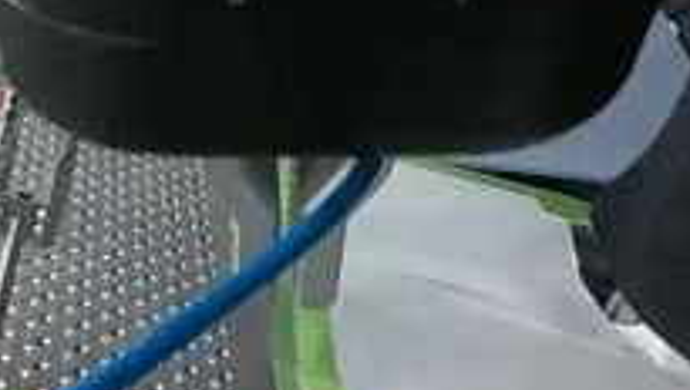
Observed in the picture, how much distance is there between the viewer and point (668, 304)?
846 mm

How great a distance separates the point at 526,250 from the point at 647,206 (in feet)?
0.365

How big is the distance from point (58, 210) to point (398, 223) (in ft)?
1.414

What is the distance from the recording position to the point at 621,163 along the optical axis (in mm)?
1019

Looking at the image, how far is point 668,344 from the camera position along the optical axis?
84.1 centimetres

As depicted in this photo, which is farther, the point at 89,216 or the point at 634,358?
the point at 634,358

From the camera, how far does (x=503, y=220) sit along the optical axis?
2.914 feet

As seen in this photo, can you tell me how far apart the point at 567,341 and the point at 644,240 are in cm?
16.2

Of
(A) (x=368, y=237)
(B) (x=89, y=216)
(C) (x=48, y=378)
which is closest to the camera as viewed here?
(C) (x=48, y=378)

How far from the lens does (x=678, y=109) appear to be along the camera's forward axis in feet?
3.053

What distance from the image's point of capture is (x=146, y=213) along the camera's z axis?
66.3 cm

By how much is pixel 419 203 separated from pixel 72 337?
0.391 meters

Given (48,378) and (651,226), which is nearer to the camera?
(48,378)

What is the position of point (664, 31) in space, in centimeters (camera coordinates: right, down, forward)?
(35.6, -18.3, 122.3)

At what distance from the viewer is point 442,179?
3.004 ft

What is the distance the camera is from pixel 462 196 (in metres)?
0.901

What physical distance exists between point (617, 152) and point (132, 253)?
571 millimetres

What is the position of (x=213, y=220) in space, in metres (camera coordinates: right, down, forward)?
(-0.089, 0.017, 0.688)

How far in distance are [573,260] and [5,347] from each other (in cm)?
54.8

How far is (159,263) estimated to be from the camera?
615 millimetres

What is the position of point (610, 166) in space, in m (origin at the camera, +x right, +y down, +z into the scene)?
(0.248, -0.026, 1.010)

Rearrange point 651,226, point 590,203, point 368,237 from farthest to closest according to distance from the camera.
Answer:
1. point 590,203
2. point 651,226
3. point 368,237

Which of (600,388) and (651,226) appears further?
(651,226)
